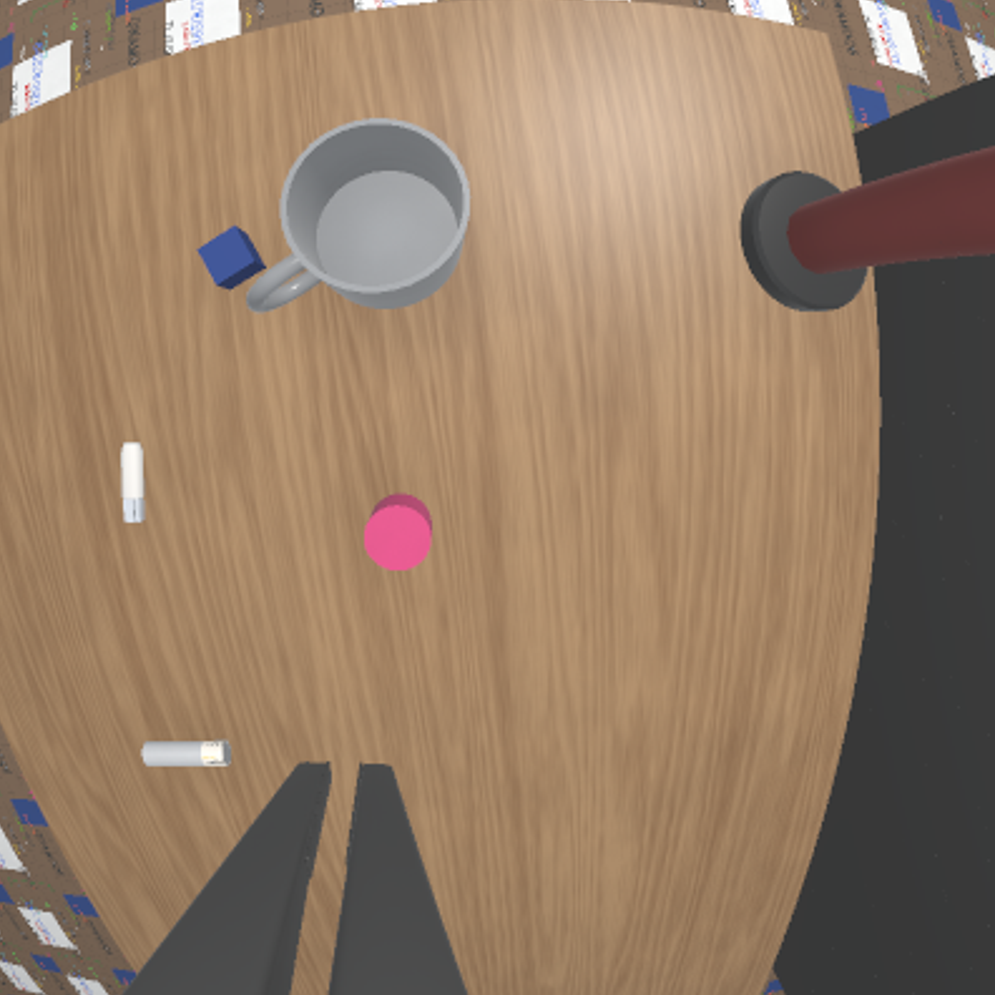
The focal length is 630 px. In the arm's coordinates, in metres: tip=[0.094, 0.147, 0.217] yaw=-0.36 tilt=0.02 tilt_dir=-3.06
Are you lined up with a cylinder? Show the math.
Cylinder: pixel (398, 531)
Where the gripper would land: (400, 520)
Offset right in the image ≈ -0.001 m
Offset up in the image ≈ -0.006 m
Image right, in the arm's axes = (cos(yaw), sin(yaw)) = (cos(-0.36), sin(-0.36)) = (0.936, -0.352)
Image up, in the arm's axes = (-sin(yaw), cos(yaw)) = (0.352, 0.936)
Move = offset right × image right + offset up × image up = -0.001 × (0.936, -0.352) + (-0.006) × (0.352, 0.936) = (-0.003, -0.005) m
Target = tip + move = (0.094, 0.147) + (-0.003, -0.005) = (0.091, 0.142) m
Distance to move = √((-0.003)² + (-0.005)²) = 0.006 m
Lined up (within 0.02 m)? 0.006 < 0.02, so yes
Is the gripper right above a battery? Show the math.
Battery: pixel (187, 752)
Where the gripper would land: (400, 520)
Offset right in the image ≈ -0.154 m
Offset up in the image ≈ -0.170 m
Image right, in the arm's axes = (cos(yaw), sin(yaw)) = (cos(-0.36), sin(-0.36)) = (0.936, -0.352)
Image up, in the arm's axes = (-sin(yaw), cos(yaw)) = (0.352, 0.936)
Move = offset right × image right + offset up × image up = -0.154 × (0.936, -0.352) + (-0.170) × (0.352, 0.936) = (-0.204, -0.105) m
Target = tip + move = (0.094, 0.147) + (-0.204, -0.105) = (-0.110, 0.042) m
Distance to move = √((-0.204)² + (-0.105)²) = 0.229 m
Lined up (within 0.02 m)? 0.229 ≥ 0.02, so no
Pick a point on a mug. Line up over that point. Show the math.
Mug: pixel (370, 217)
Where the gripper would land: (400, 520)
Offset right in the image ≈ -0.019 m
Offset up in the image ≈ 0.169 m
Image right, in the arm's axes = (cos(yaw), sin(yaw)) = (cos(-0.36), sin(-0.36)) = (0.936, -0.352)
Image up, in the arm's axes = (-sin(yaw), cos(yaw)) = (0.352, 0.936)
Move = offset right × image right + offset up × image up = -0.019 × (0.936, -0.352) + 0.169 × (0.352, 0.936) = (0.042, 0.165) m
Target = tip + move = (0.094, 0.147) + (0.042, 0.165) = (0.136, 0.312) m
Distance to move = √(0.042² + 0.165²) = 0.170 m
Lined up before moving (within 0.02 m)? 0.170 ≥ 0.02, so no
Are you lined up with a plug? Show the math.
Plug: pixel (131, 481)
Where the gripper would land: (400, 520)
Offset right in the image ≈ -0.166 m
Offset up in the image ≈ 0.020 m
Image right, in the arm's axes = (cos(yaw), sin(yaw)) = (cos(-0.36), sin(-0.36)) = (0.936, -0.352)
Image up, in the arm's axes = (-sin(yaw), cos(yaw)) = (0.352, 0.936)
Move = offset right × image right + offset up × image up = -0.166 × (0.936, -0.352) + 0.020 × (0.352, 0.936) = (-0.148, 0.077) m
Target = tip + move = (0.094, 0.147) + (-0.148, 0.077) = (-0.054, 0.224) m
Distance to move = √((-0.148)² + 0.077²) = 0.167 m
Lined up (within 0.02 m)? 0.167 ≥ 0.02, so no
